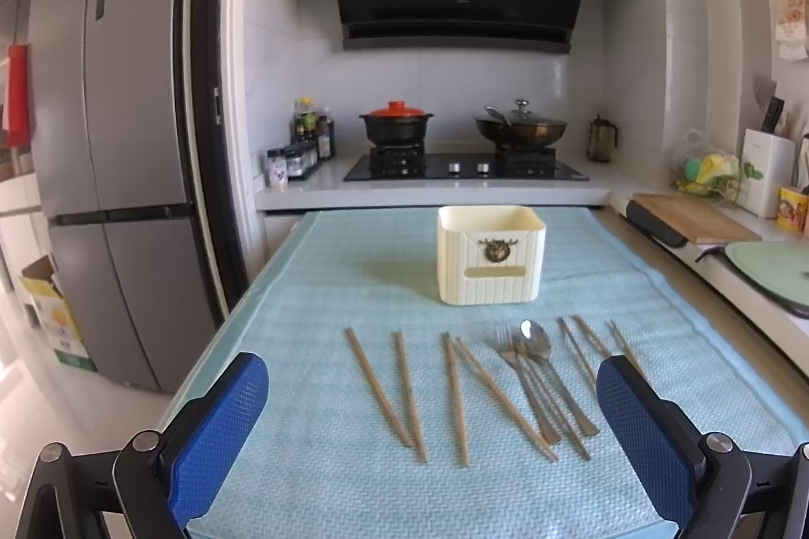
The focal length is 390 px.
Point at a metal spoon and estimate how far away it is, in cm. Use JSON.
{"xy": [534, 336], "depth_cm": 50.6}
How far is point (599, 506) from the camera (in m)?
0.275
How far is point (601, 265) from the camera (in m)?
0.736
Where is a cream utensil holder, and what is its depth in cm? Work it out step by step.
Pixel: (488, 247)
Opposite edges: (437, 255), (542, 255)
Size in pixels = 542 - 437 = 105 px
Physical size: about 16.0 cm
Distance from the camera = focal length * physical size / size in pixels = 390 * 16.0 / 105 = 59.4 cm
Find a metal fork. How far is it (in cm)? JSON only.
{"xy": [505, 348], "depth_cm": 51.1}
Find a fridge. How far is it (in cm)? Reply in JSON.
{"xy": [113, 167], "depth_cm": 92.5}
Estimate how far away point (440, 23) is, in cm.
127.8
